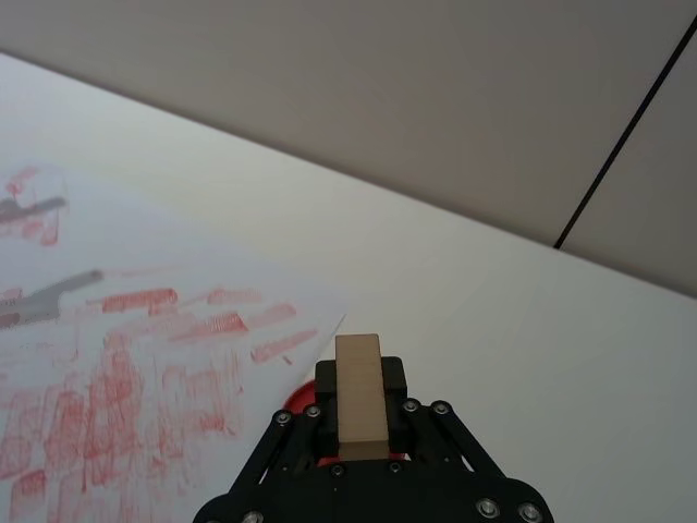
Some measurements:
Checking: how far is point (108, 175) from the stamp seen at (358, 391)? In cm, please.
30.1 cm
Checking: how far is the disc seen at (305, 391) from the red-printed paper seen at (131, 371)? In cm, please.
9.5 cm
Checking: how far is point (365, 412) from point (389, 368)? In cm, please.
1.9 cm
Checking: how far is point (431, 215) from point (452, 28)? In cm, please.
13.8 cm
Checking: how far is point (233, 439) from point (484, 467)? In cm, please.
13.6 cm
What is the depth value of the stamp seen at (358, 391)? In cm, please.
14.8 cm
